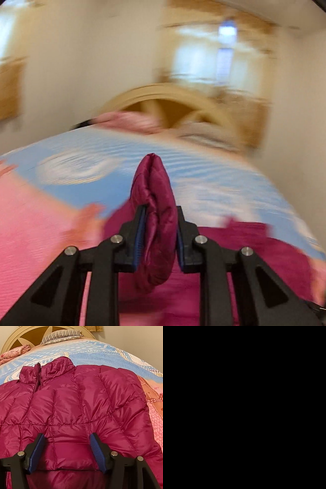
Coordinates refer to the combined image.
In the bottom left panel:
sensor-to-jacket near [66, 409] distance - 5.3 inches
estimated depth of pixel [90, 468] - 3.4 inches
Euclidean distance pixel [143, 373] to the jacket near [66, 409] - 10.7 inches
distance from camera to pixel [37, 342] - 47.6 inches
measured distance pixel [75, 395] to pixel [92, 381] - 1.9 inches
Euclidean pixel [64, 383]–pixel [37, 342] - 63.9 inches
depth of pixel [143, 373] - 9.6 inches
